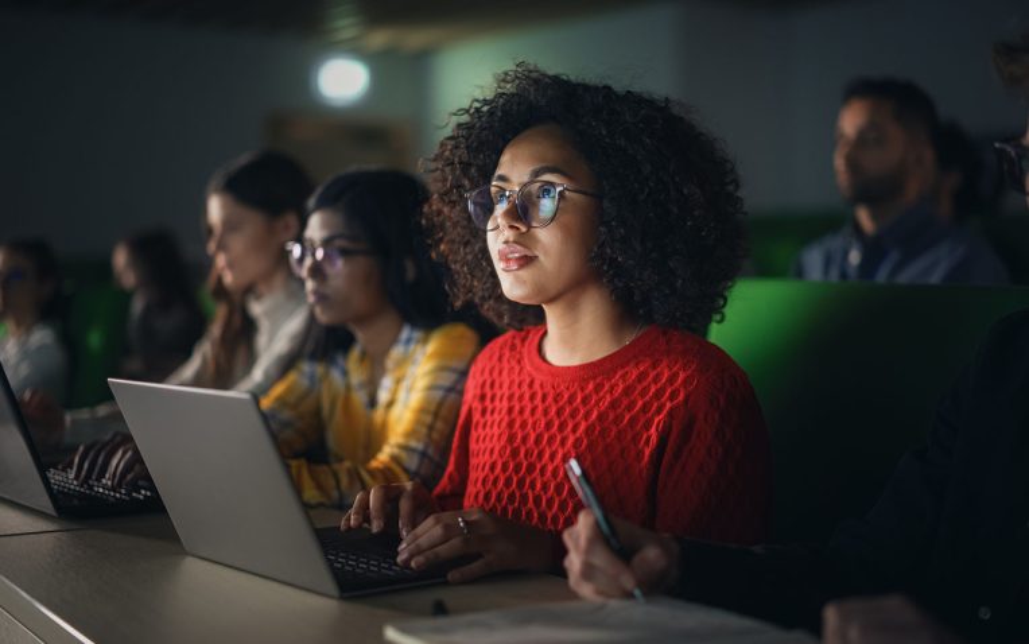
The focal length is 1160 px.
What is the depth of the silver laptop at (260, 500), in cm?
105.9
